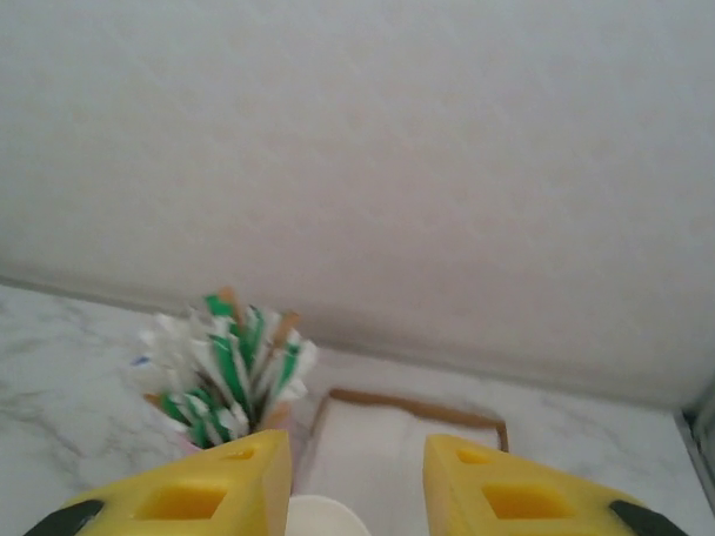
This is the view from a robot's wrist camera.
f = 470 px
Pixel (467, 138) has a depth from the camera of 49.0 cm.
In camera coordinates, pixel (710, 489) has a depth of 53.2 cm.
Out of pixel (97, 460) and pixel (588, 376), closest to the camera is pixel (97, 460).
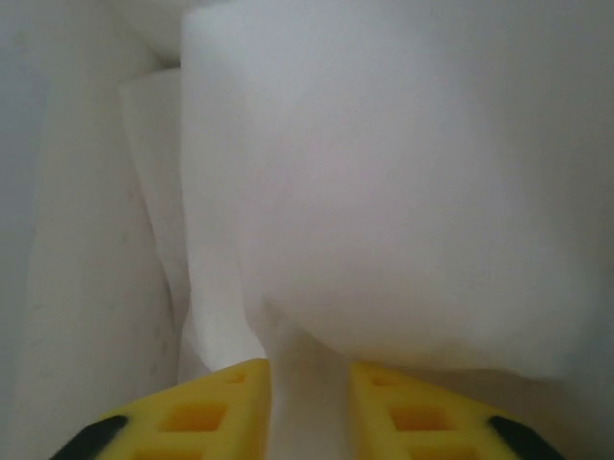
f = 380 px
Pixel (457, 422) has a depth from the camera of 6.4 cm.
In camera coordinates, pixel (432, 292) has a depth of 8.3 cm.
